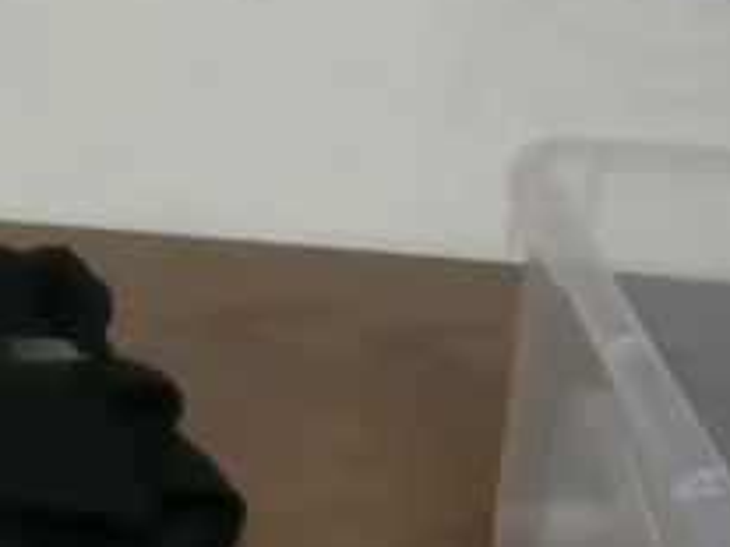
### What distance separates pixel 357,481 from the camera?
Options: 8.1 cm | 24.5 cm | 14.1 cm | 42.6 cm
42.6 cm

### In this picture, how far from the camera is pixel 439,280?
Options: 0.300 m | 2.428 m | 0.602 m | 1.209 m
0.602 m

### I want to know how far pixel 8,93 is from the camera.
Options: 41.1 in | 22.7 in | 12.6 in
22.7 in

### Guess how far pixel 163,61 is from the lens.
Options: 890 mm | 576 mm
576 mm

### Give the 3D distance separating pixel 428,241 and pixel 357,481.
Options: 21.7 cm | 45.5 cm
21.7 cm

